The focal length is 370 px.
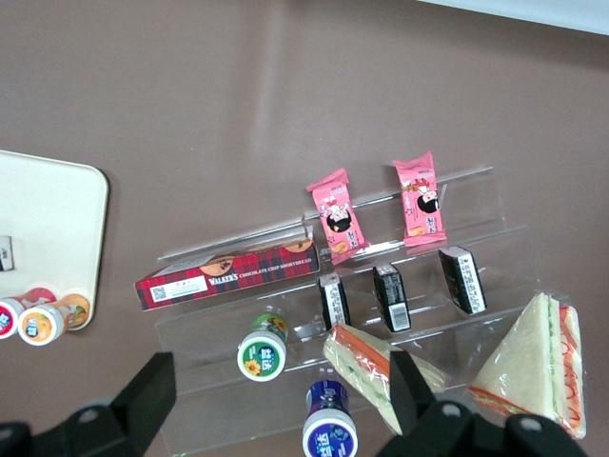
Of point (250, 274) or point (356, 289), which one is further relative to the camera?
point (356, 289)

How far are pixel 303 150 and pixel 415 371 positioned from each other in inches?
18.66

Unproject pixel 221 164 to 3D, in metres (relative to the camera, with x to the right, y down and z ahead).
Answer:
(-0.135, -0.100, 0.566)

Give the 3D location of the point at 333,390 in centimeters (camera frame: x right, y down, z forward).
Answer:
(2.8, 18.5, 41.7)

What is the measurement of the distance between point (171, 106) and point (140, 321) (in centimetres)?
34.5

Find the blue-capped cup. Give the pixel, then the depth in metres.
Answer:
(330, 432), 0.359 metres

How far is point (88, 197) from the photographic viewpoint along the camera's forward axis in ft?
1.88

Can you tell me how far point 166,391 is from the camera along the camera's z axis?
0.13 meters

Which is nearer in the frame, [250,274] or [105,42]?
[250,274]

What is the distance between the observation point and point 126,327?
592mm

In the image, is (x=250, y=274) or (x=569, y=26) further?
(x=569, y=26)

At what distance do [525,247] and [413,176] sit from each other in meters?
0.23

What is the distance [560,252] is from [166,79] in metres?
0.67

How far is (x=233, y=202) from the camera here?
57.0 cm

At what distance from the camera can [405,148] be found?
0.56m

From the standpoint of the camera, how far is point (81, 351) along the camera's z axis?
59.7cm

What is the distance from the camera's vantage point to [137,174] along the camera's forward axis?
57.0 centimetres

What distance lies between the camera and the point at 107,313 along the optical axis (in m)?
0.59

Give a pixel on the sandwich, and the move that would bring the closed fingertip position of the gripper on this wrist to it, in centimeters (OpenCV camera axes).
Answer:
(372,367), offset (7.6, 9.0, 22.5)
